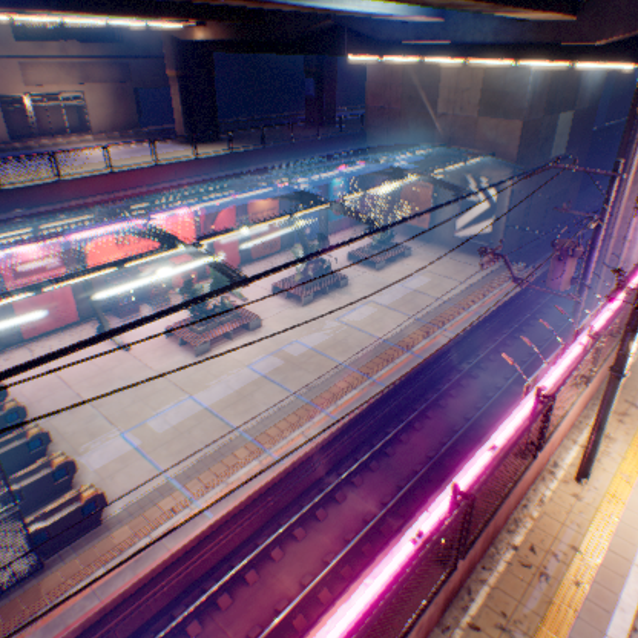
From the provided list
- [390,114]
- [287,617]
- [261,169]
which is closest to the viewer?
[287,617]

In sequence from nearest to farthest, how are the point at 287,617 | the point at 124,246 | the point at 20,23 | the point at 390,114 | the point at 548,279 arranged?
the point at 287,617, the point at 548,279, the point at 124,246, the point at 390,114, the point at 20,23

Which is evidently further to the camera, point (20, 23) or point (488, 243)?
point (20, 23)

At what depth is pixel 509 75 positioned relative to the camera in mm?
28832

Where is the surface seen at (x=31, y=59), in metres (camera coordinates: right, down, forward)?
(-21.68, -19.70, 38.24)

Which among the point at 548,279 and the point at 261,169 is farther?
the point at 261,169

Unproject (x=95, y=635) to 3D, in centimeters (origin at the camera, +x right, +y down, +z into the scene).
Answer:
(-574, 820, 1303)

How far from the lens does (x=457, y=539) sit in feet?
19.0

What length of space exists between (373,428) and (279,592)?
303 inches

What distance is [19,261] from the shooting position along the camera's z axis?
22837 millimetres

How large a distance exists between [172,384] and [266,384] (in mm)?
4003

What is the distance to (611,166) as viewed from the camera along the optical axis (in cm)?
5616

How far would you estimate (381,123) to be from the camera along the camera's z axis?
3621 cm

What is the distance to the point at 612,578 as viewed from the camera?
6.97 meters

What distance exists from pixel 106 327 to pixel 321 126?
3103 cm

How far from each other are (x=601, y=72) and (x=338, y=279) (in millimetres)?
27721

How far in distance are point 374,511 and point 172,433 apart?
7.99 metres

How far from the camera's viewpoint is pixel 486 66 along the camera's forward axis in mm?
29574

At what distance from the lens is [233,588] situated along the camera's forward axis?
1466 centimetres

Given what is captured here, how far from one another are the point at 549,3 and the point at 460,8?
3565 mm

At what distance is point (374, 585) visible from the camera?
6.17 metres

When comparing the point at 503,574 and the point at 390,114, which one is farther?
the point at 390,114

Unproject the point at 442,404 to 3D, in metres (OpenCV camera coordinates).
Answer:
(5.59, 3.83, 21.81)
